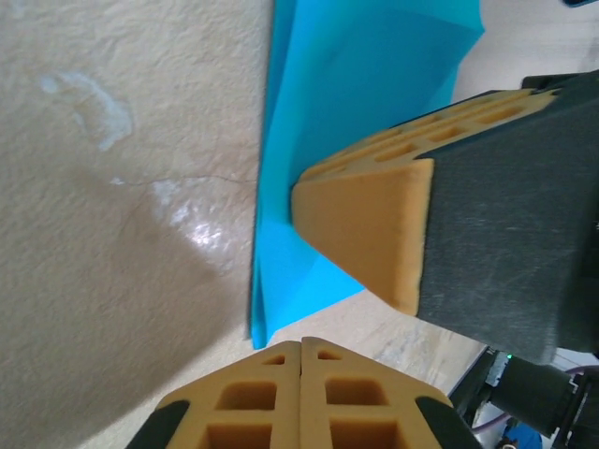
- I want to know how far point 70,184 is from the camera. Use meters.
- 0.062 meters
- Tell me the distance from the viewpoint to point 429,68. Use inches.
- 4.9 inches
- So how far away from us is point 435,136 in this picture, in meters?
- 0.087 meters
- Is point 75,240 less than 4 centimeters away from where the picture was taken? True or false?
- False
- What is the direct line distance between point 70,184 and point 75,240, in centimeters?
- 1.0 centimeters
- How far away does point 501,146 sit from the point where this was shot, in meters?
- 0.067 meters
